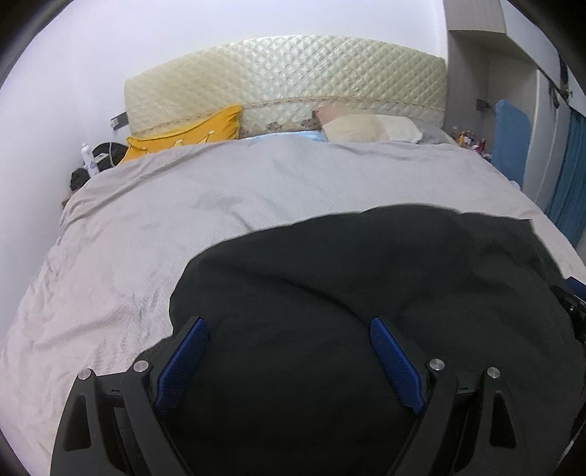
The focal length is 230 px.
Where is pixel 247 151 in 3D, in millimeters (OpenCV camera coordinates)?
(-132, -322, 647)

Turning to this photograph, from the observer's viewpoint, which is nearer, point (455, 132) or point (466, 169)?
point (466, 169)

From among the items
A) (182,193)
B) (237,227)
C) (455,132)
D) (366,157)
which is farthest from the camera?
(455,132)

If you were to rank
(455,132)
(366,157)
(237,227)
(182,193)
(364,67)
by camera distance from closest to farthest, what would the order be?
(237,227) < (182,193) < (366,157) < (364,67) < (455,132)

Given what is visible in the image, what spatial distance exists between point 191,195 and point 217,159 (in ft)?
0.670

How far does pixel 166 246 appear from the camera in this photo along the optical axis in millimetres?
379

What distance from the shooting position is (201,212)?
445mm

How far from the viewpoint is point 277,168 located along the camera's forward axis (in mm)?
540

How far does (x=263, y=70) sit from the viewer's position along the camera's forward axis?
773mm

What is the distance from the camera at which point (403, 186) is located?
1.552ft

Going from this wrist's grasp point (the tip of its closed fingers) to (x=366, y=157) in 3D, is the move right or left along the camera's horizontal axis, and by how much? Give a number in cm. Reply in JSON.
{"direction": "right", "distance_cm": 22.7}

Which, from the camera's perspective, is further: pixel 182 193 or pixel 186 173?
pixel 186 173

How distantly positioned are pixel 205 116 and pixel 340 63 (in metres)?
0.695

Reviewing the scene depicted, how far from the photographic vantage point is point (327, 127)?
79.2 centimetres

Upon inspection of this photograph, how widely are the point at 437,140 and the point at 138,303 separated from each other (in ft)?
3.616

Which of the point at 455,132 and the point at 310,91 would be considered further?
the point at 455,132

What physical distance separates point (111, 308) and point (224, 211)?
28.8cm

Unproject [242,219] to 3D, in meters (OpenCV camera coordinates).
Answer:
(-0.088, -0.064, 0.410)

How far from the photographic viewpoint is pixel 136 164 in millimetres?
676

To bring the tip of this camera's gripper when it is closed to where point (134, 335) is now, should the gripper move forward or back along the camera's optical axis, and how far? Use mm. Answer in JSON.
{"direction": "forward", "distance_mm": 116}

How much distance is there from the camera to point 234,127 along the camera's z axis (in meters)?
0.836

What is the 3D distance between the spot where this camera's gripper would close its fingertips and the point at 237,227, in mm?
295

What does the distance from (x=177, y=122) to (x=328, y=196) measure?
0.941m

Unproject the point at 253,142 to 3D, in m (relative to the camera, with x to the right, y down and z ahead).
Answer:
(-0.123, -0.376, 0.686)

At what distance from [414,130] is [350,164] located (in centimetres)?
47.1

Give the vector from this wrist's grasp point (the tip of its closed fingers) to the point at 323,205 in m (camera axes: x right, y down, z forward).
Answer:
(0.067, -0.130, 0.299)

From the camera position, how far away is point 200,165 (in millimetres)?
625
